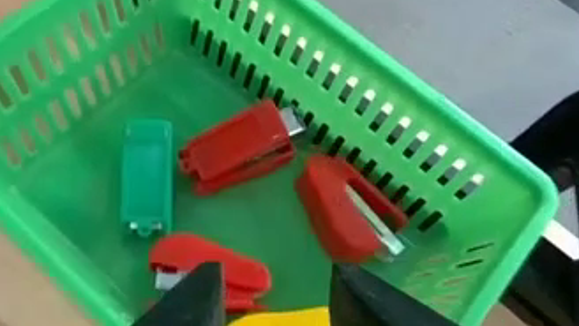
1. camera to the green basket at [23, 69] distance pls
Report lengths in millimetres. Use a full sentence.
Seen from the camera, the green basket at [23, 69] lies at a depth of 166 mm.
2. Does the spot at [228, 298] lie farther from the camera than the spot at [96, 154]? Return a boolean.
False
3. How far is the spot at [502, 104] from me, looking through this camera (millimetres)? Use a full sentence.
In camera coordinates, the spot at [502, 104] has a depth of 1259 mm.
